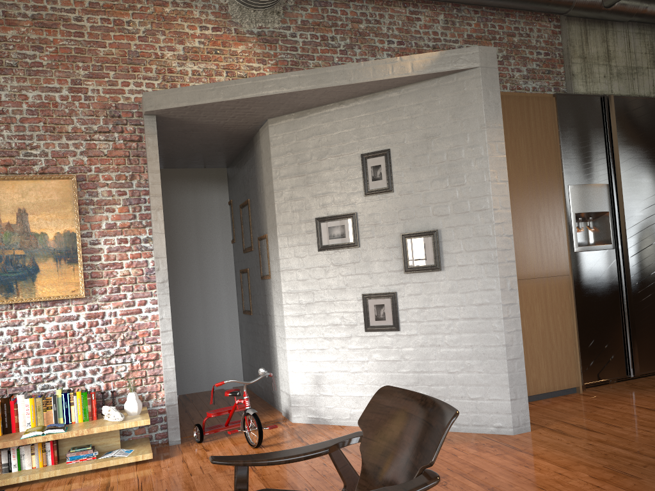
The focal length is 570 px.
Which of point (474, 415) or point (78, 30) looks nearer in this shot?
point (474, 415)

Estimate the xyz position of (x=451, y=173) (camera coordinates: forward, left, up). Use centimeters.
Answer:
(468, -103, 74)

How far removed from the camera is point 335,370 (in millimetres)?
5224

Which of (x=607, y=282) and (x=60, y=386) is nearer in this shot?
(x=60, y=386)

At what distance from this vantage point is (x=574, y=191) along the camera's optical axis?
571 cm

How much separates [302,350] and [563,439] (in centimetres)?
235

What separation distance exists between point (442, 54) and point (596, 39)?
359 cm

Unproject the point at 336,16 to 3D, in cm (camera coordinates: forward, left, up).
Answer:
(593, -10, 258)

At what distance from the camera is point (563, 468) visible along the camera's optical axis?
3.70 metres

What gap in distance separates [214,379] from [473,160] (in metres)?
4.61

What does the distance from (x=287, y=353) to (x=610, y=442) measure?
282 centimetres

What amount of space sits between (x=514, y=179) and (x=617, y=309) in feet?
5.84

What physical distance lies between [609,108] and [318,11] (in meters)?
3.21

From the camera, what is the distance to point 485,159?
4.55 metres

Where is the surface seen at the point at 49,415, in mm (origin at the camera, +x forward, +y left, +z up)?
(4545, 2228, -1220)

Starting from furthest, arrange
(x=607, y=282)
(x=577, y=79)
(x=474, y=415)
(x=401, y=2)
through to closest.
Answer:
(x=577, y=79)
(x=401, y=2)
(x=607, y=282)
(x=474, y=415)

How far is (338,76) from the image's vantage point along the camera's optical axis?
473 cm

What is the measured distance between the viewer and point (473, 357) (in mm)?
4624

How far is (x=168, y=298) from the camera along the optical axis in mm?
5066

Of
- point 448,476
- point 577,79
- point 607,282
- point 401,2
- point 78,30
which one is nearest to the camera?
point 448,476

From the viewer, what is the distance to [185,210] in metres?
7.48

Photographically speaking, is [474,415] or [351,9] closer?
[474,415]

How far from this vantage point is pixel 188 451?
4.78 m
